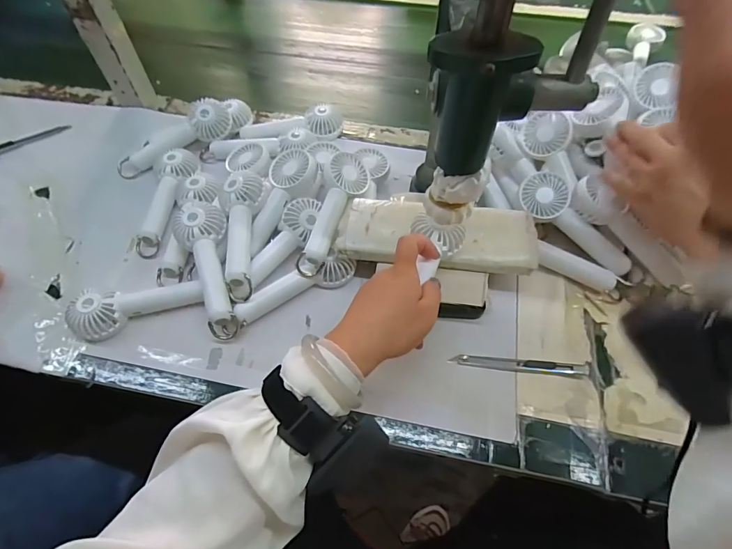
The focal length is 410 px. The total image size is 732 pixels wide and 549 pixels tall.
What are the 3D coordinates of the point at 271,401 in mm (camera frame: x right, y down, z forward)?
(-71, 96, 309)

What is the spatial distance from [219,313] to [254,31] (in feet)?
2.661

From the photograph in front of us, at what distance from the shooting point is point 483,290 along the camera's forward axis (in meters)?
0.432

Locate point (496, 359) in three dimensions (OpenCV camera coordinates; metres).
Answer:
(0.135, 0.088, 0.425)

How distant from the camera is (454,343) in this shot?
1.435 ft

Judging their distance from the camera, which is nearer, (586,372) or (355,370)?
(355,370)

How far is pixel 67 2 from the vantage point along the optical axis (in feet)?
1.682

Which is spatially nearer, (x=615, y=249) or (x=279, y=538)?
(x=279, y=538)

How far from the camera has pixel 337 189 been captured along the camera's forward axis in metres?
0.471

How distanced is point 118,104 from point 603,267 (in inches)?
29.00

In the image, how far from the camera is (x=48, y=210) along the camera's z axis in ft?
1.767

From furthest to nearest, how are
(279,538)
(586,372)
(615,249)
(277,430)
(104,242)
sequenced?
(104,242) → (615,249) → (586,372) → (279,538) → (277,430)

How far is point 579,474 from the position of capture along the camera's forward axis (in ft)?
1.213

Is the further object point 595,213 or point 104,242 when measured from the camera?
point 104,242

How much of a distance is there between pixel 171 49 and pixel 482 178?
1075mm

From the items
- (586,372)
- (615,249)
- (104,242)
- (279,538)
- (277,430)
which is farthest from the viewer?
(104,242)

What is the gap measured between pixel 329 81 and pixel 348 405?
579 mm

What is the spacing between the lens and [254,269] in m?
0.452

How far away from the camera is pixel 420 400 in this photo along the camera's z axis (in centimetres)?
40.3

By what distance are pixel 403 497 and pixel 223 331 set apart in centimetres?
74.7

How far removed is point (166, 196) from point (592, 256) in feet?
1.723

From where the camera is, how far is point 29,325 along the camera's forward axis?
0.442m

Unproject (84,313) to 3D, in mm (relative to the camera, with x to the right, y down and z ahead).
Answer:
(-288, 40, 419)
